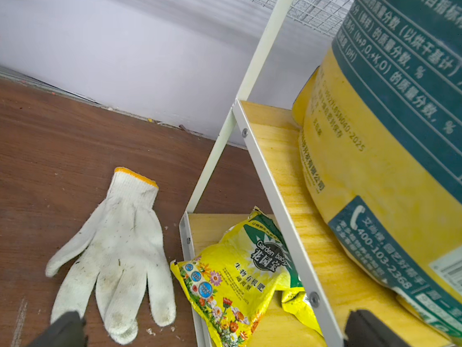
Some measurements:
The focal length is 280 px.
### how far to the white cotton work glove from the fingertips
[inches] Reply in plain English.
The white cotton work glove lies roughly 10.2 inches from the fingertips.

